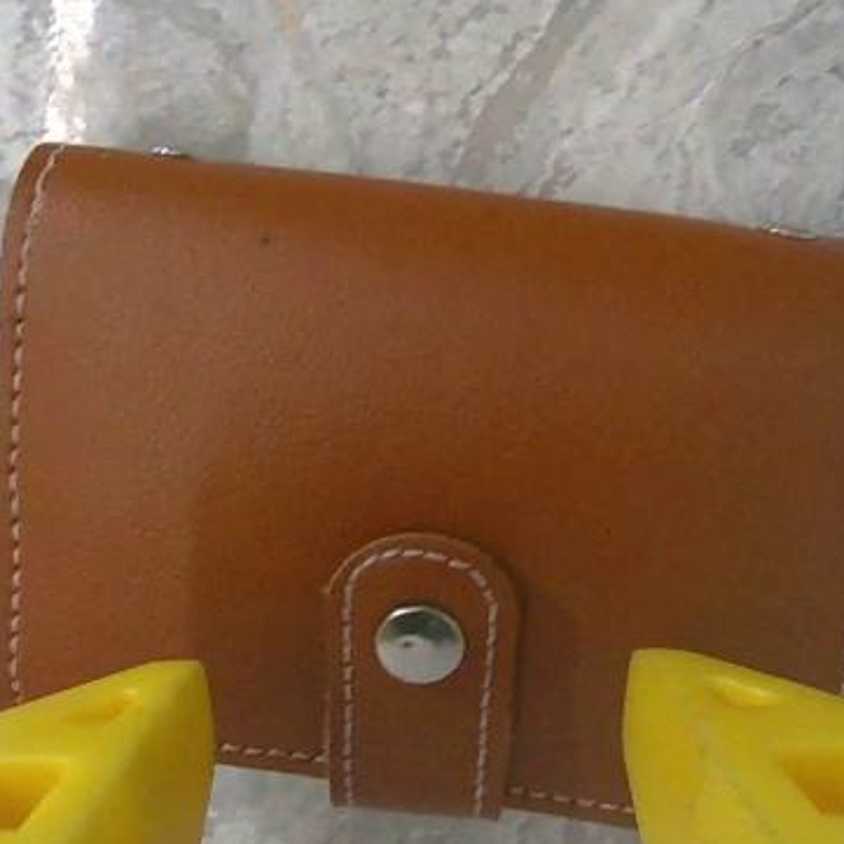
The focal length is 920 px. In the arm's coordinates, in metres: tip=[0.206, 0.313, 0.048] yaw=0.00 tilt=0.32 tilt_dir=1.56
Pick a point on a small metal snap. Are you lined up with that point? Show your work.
Small metal snap: pixel (422, 644)
Going straight down, the gripper lands at: (417, 665)
Error right in the image ≈ 0.001 m
Error up in the image ≈ 0.003 m
Image right, in the arm's axes = (cos(yaw), sin(yaw)) = (cos(0.00), sin(0.00)) = (1.000, 0.000)
Image up, in the arm's axes = (-sin(yaw), cos(yaw)) = (0.000, 1.000)
Move = error right × image right + error up × image up = 0.001 × (1.000, 0.000) + 0.003 × (0.000, 1.000) = (0.001, 0.003) m
New position = tip + move = (0.206, 0.313) + (0.001, 0.003) = (0.207, 0.316) m
Length of the move = √(0.001² + 0.003²) = 0.003 m
Lined up (within 0.02 m)? 0.003 < 0.02, so yes
